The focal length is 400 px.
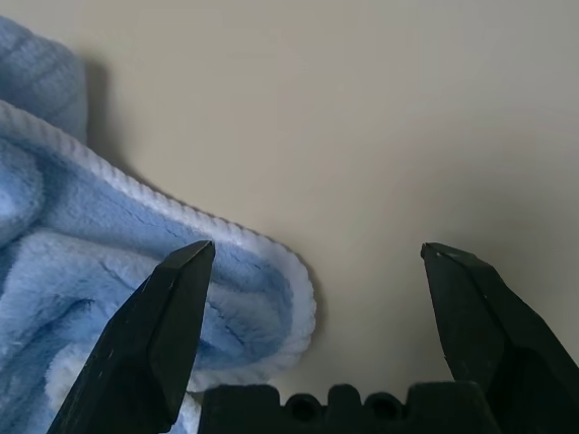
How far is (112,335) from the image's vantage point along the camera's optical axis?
7.7 cm

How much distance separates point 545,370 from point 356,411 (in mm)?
37

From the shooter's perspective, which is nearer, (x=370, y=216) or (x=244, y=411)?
(x=244, y=411)

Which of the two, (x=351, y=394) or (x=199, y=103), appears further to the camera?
(x=199, y=103)

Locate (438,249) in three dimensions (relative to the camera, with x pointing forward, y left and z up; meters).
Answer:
(0.113, -0.041, -0.009)

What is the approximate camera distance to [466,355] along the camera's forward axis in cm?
9.4

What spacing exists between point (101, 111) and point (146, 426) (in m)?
0.147

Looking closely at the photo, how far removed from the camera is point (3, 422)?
5.47 inches

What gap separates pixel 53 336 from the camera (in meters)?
0.142

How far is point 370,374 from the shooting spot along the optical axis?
154mm

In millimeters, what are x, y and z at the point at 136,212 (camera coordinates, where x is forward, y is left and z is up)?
(162, 63, 2)

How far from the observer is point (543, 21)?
0.568 feet

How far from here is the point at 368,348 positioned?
0.155 meters

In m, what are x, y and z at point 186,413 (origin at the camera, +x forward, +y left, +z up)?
(0.150, 0.040, -0.075)

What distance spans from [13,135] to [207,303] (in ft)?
0.306

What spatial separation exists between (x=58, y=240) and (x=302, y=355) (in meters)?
0.101

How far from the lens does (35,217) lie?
14.7 centimetres

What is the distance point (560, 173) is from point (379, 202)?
0.072 meters

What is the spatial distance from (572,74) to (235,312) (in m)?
0.168

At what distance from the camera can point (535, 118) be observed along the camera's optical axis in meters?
0.166
